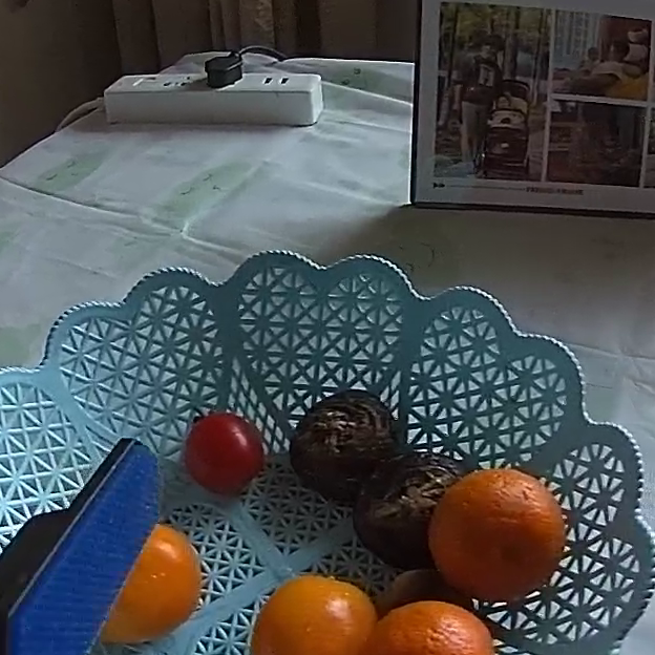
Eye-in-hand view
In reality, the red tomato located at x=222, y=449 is 2.9cm wide.
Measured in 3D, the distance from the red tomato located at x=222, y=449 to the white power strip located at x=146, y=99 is 38.0cm.
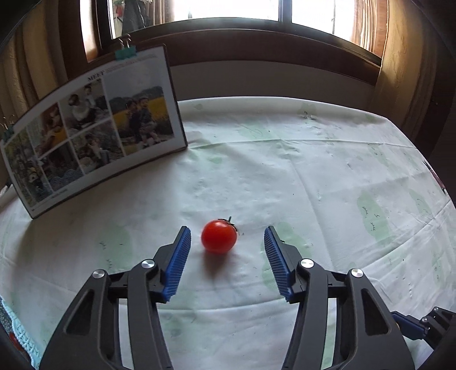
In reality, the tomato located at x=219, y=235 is 2.7cm wide.
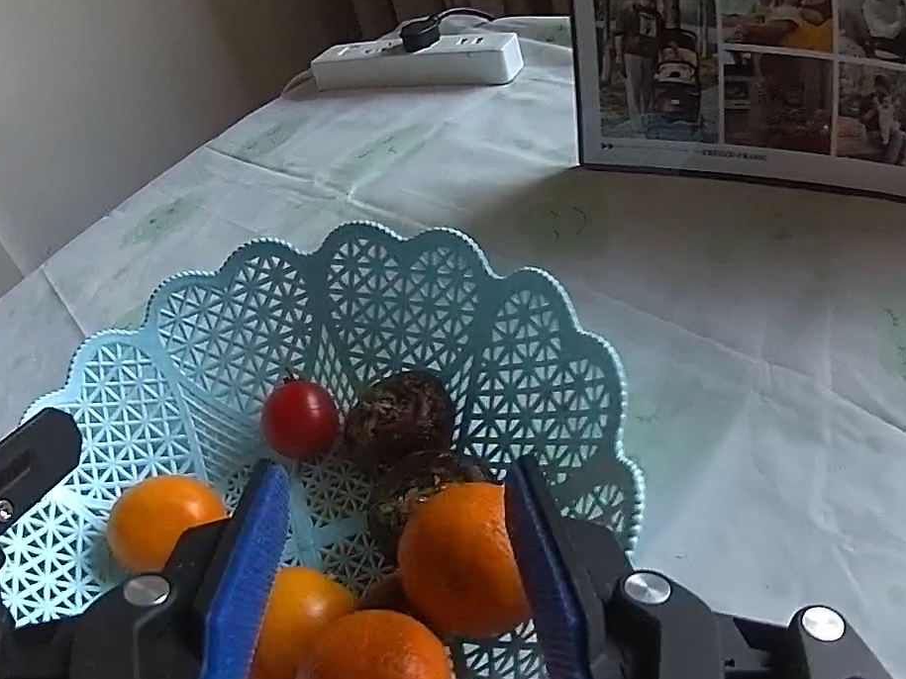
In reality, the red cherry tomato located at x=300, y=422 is 3.0cm wide.
